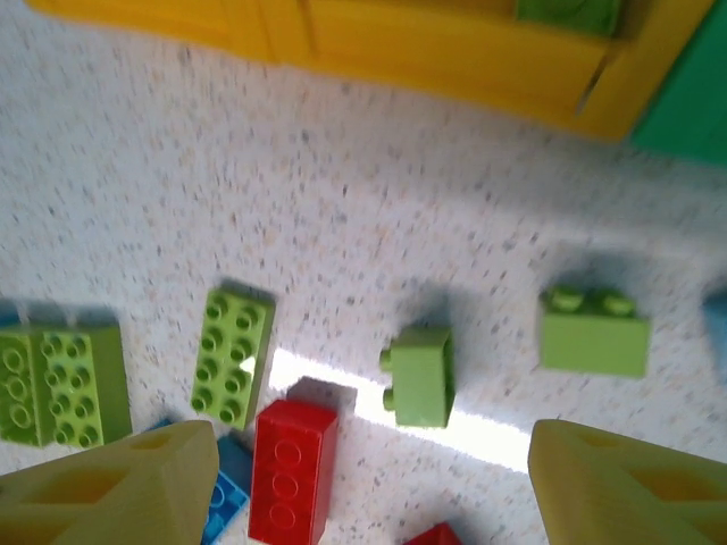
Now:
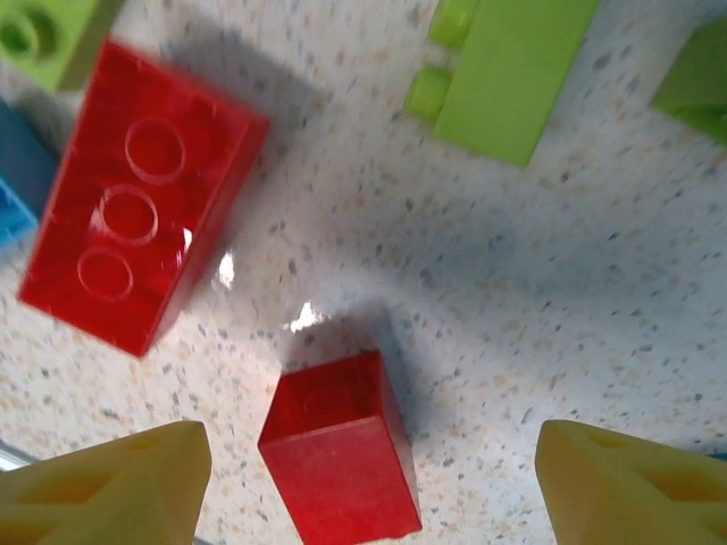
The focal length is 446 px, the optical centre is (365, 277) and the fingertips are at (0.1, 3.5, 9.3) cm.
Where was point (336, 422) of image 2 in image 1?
out of view
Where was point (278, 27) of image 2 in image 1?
[328, 367]
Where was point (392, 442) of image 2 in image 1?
out of view
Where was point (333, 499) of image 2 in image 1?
out of view
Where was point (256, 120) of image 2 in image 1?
[330, 415]
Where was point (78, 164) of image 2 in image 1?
[259, 469]
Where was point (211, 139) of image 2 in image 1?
[309, 440]
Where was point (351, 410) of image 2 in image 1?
out of view
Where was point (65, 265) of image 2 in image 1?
[264, 515]
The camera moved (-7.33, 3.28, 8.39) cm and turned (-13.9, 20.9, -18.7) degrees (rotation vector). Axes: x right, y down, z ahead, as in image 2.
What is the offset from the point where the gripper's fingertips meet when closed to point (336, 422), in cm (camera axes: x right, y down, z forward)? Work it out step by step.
Match in image 1: out of view, so can't triangulate
Depth ≈ 10.8 cm
Right of the camera = (x − centre x) × depth ÷ focal length = (336 − 365) × 10.8 ÷ 446 = -0.7 cm
Down from the camera = (y − centre y) × depth ÷ focal length = (422 − 277) × 10.8 ÷ 446 = 3.5 cm
From the fingertips = (right, down, depth) − fingertips = (-0.7, 3.5, 10.8) − (0.1, 3.5, 9.3) = (-0.8, 0.0, 1.5) cm
If I closed now, would that point be between the fingertips? maybe
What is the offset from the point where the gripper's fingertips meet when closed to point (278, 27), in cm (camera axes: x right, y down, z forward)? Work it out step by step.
Match in image 1: (328, 367)
Lens distortion: small
With the camera's turn undone = (328, 367) rotated by (13.9, -20.9, 18.7) degrees = (143, 215)
Disparity in y = 215 − 27 = 188 px
Pixels from centre = 215 − 277 = -62 px
Depth = (focal length × move down − pixels from centre × move ahead) ÷ disparity = (446 × 3.28 − (-62) × 8.39) ÷ 188 = (1462.88 − (-520.18)) ÷ 188 = 1983.06 ÷ 188 = 10.5 cm
Right of the camera = (x − centre x) × depth ÷ focal length = (278 − 365) × 10.5 ÷ 446 = -2.0 cm
Down from the camera = (y − centre y) × depth ÷ focal length = (27 − 277) × 10.5 ÷ 446 = -5.9 cm
From the fingertips = (right, down, depth) − fingertips = (-2.0, -5.9, 10.5) − (0.1, 3.5, 9.3) = (-2.1, -9.4, 1.2) cm
If I closed now, would that point be between the fingertips? no
